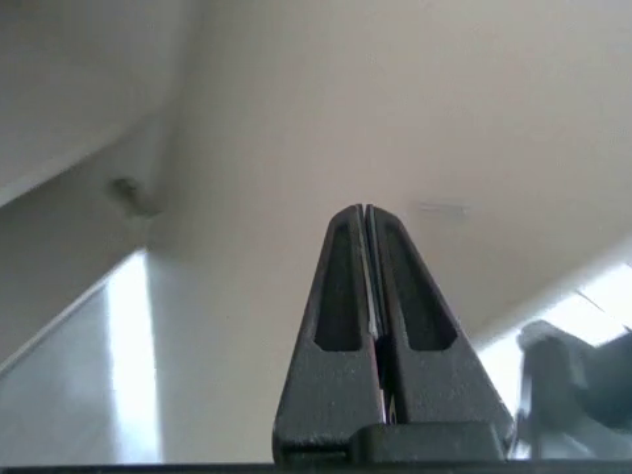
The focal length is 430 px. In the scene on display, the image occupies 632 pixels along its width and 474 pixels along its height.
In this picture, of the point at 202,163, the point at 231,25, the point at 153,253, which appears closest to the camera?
the point at 231,25

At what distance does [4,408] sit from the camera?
591 millimetres

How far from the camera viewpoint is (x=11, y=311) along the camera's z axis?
1.820 feet

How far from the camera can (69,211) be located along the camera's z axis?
65.3 cm

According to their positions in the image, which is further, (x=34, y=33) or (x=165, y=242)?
(x=165, y=242)

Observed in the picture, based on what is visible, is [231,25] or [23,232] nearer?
[231,25]

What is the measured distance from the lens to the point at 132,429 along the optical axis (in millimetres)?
663

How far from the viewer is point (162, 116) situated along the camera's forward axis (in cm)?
49.3

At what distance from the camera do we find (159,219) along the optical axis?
2.008 ft

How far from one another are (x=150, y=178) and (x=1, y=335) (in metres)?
0.264

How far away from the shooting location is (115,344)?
0.700 m

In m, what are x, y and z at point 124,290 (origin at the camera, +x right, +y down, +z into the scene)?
(-0.325, 0.091, 0.735)

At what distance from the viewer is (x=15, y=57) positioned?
1.443ft

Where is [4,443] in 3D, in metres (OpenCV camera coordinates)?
(-0.413, 0.274, 0.573)

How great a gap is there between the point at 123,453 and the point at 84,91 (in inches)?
20.33

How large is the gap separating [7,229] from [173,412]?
37.5 cm

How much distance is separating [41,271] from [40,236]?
0.183 feet

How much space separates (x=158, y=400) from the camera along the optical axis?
71.2 centimetres

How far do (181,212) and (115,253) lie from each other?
0.156 m

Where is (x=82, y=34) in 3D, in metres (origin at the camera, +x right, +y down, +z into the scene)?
(-0.249, -0.216, 0.464)

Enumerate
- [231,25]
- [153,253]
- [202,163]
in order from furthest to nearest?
[153,253] > [202,163] > [231,25]

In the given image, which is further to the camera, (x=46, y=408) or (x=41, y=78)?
(x=46, y=408)

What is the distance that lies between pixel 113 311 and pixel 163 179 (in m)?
0.295
